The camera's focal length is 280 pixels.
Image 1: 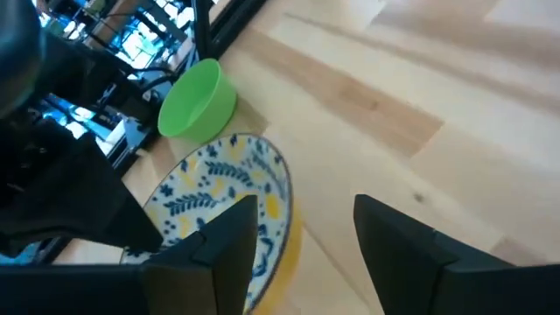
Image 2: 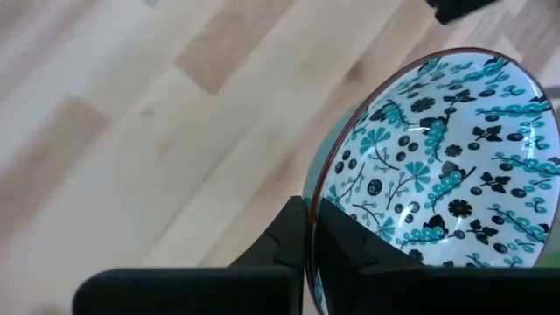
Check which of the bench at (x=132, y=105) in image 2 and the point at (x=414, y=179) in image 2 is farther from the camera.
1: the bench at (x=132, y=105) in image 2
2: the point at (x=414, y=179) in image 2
1

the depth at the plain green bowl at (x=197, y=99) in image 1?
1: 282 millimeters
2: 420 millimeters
2

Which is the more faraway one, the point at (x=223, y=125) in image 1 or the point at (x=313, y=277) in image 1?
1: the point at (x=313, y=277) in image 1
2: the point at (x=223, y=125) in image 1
2

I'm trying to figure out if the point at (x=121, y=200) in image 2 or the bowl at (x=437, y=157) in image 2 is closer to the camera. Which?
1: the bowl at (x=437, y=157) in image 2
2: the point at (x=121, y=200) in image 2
1

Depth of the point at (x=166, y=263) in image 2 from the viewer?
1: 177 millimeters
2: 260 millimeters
2

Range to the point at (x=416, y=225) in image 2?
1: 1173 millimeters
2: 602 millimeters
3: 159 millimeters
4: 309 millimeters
3

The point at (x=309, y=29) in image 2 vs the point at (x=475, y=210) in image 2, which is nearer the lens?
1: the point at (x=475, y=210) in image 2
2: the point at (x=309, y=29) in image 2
1

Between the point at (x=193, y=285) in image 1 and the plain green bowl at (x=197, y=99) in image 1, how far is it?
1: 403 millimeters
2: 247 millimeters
1

